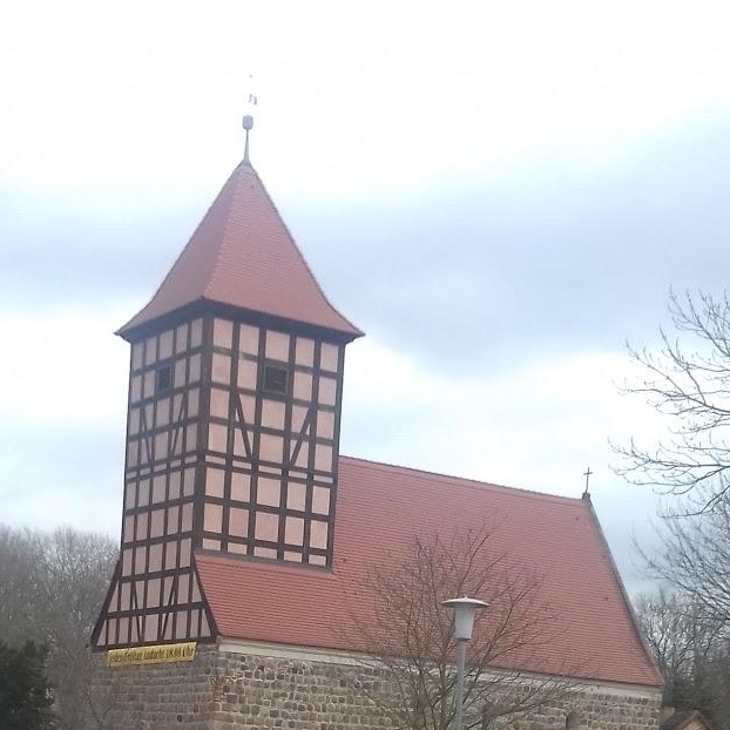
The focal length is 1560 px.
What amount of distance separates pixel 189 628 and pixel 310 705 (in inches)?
139

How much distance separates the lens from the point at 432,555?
125 feet

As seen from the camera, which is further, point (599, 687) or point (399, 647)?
point (599, 687)

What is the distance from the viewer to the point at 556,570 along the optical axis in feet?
150

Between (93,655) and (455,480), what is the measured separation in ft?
38.8

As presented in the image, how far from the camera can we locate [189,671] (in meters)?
37.5

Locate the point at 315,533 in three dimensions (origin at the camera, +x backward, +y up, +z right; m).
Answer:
(-40.61, -4.39, -1.30)

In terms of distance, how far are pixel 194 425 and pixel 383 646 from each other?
24.3 feet

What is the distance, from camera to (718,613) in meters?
20.8

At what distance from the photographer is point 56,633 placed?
65.5 m

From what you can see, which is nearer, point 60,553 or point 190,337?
point 190,337

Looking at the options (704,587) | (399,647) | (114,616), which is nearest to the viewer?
(704,587)

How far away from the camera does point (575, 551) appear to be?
4705 centimetres

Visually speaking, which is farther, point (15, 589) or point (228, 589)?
point (15, 589)

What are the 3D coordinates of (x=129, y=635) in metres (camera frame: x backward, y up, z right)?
(-40.48, -7.08, -6.15)

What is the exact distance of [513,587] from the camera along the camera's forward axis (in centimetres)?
3912

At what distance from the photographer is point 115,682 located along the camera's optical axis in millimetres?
40857

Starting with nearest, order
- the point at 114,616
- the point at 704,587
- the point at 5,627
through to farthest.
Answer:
1. the point at 704,587
2. the point at 114,616
3. the point at 5,627

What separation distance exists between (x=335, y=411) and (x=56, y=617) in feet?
100

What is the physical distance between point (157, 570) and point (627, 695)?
13962 mm

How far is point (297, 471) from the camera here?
40.2 m

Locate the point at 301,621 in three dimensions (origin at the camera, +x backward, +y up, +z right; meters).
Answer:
(-38.44, -6.34, -1.58)

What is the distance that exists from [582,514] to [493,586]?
28.6ft
